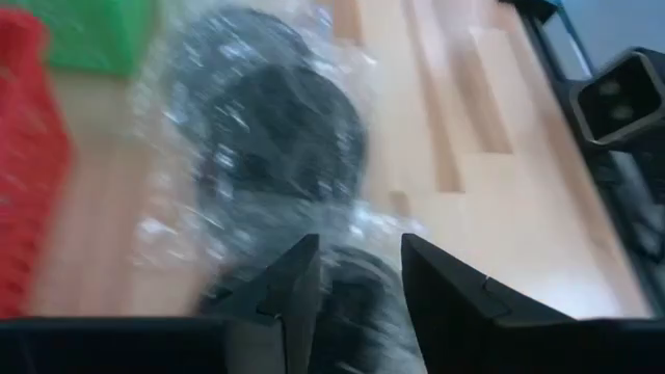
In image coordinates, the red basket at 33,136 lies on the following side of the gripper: left.
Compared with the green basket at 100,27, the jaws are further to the right in the image.
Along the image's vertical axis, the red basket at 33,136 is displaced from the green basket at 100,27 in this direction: down.
